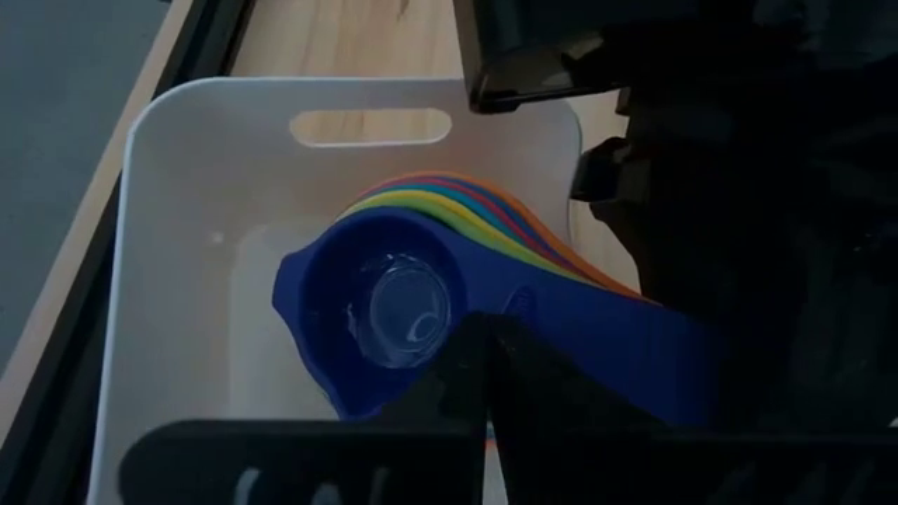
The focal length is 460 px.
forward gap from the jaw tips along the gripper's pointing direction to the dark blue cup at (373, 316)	2.6 cm
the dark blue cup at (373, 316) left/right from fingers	Left 3.4 cm
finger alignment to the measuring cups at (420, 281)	Left 2.0 cm, then up 0.3 cm
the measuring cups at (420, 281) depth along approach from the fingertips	2.6 cm
